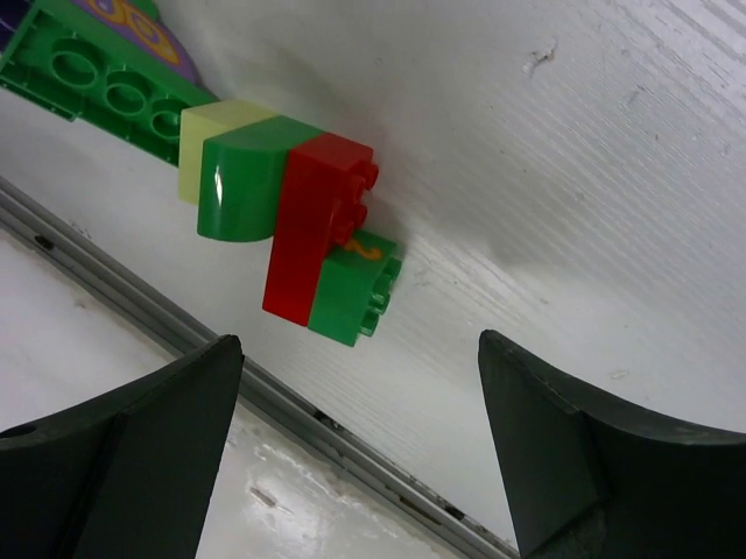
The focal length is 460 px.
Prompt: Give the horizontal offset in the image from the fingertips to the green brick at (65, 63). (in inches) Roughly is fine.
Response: 4 to the left

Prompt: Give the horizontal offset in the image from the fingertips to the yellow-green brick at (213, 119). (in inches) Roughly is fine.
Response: 2 to the left

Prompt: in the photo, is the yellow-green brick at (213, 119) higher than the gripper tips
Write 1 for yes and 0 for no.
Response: 1

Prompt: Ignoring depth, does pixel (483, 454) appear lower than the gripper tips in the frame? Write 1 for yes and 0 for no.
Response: 1

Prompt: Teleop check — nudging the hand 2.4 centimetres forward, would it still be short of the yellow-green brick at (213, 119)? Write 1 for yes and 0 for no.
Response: 1

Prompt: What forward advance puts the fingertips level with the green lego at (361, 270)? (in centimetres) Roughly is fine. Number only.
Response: 2

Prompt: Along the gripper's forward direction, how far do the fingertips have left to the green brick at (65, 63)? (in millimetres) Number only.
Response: 66

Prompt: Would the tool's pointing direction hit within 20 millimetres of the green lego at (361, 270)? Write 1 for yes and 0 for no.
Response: 1

